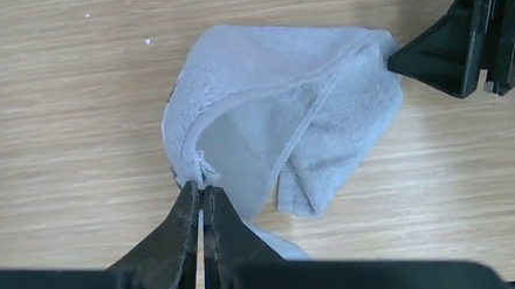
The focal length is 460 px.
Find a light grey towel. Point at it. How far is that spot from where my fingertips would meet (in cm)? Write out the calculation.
Where the fingertips would meet: pixel (204, 197), depth: about 14.9 cm
Light grey towel: pixel (288, 105), depth: about 40.5 cm
Ahead = object depth - fingertip depth = 40.5 - 14.9 = 25.6 cm
Right of the fingertips: about 6.8 cm
Down from the fingertips: about -4.9 cm
Total distance = sqrt(ahead^2 + right^2 + down^2) = sqrt(25.6^2 + 6.8^2 + (-4.9)^2) = 26.9 cm
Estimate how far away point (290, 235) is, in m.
0.435
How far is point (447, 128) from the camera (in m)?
0.428
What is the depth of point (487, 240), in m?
0.428
